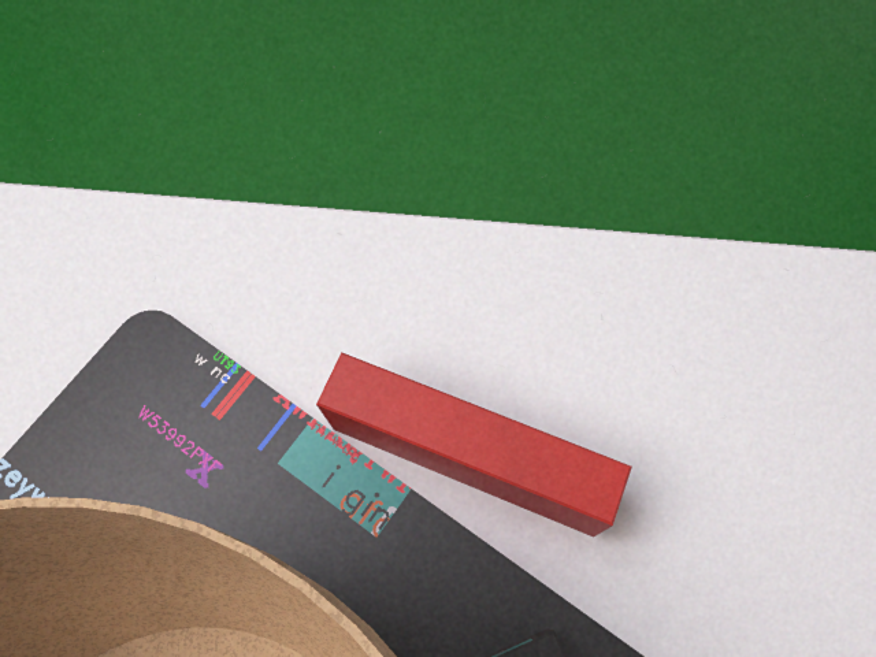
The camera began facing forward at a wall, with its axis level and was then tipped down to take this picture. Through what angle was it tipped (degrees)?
69°.

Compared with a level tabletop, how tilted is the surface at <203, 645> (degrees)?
0°.

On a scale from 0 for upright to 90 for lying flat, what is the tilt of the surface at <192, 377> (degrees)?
90°.

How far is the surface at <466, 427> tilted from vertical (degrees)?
90°.

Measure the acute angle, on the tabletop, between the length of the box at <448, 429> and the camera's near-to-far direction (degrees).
63°.

